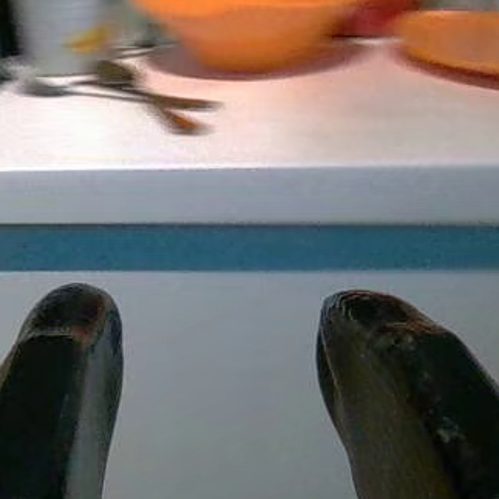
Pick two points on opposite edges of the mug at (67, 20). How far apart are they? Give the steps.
Actual span ≈ 7.2 cm
Opposite edges: (17, 24), (105, 18)
Apparent span = sqrt((105 - 17)^2 + (24 - 18)^2) = 88 px
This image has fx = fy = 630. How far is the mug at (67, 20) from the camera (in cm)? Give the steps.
Distance from the camera = focal length * actual span / apparent span = 630 * 7.2 / 88 = 51.5 cm
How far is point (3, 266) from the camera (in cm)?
38.9
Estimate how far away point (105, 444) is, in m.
0.089
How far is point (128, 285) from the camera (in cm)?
38.5
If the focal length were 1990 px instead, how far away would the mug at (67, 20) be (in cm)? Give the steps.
Distance from the camera = focal length * actual span / apparent span = 1990 * 7.2 / 88 = 162.8 cm
